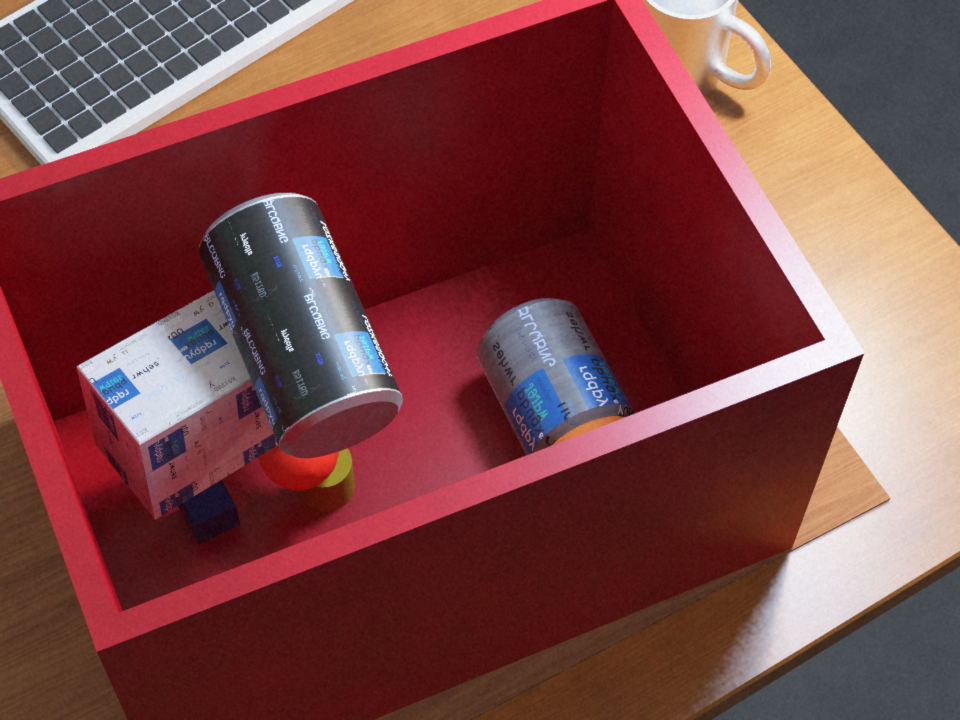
distant one of the cube @ column 210, row 512, the can @ column 299, row 325: The cube.
the jar @ column 549, row 374 distance from lens: 104.5 centimeters.
the box @ column 175, row 406 distance from lens: 93.0 centimeters.
pixel column 384, row 323 distance to camera: 113.8 centimeters.
direct distance the can @ column 299, row 325–pixel column 574, row 688: 27.4 centimeters.
depth to pixel column 383, row 265: 111.0 centimeters.
